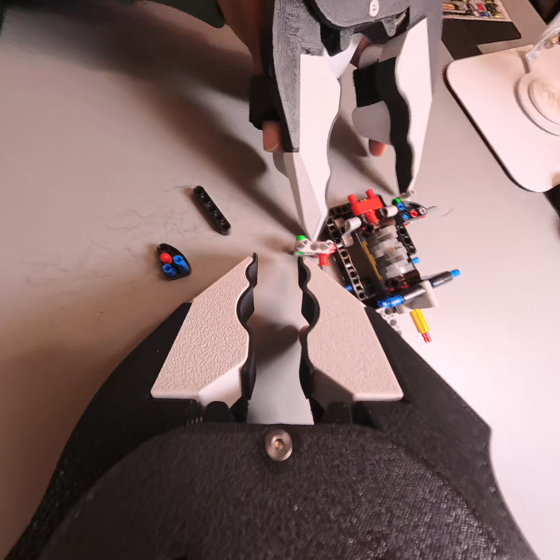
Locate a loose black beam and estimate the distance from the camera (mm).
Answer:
(212, 211), 166 mm

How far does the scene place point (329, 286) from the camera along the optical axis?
0.346 feet

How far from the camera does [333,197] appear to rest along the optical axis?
0.628 feet

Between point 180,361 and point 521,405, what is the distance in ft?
0.819

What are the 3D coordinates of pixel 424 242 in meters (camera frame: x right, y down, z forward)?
(0.122, -0.032, 0.198)

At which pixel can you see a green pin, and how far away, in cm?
[301,238], 16.3 cm

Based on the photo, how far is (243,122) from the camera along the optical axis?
19.2 centimetres

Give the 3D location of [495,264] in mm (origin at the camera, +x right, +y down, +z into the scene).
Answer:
(189, -14, 206)

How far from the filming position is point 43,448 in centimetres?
12.1

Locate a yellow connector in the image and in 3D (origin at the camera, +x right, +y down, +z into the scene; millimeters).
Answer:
[420,323], at (92, 29, 154)

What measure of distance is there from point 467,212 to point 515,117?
14.6cm

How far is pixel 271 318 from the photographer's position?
0.159m

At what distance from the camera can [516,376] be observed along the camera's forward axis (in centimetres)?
18.4

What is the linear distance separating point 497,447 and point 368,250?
168mm

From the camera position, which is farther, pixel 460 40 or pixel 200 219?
pixel 460 40

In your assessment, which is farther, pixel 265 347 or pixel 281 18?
pixel 265 347

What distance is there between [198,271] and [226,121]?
127 mm

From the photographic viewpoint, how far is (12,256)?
0.456ft

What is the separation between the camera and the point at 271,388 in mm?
149

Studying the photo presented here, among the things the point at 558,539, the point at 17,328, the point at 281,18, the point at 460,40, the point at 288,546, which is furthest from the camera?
the point at 460,40
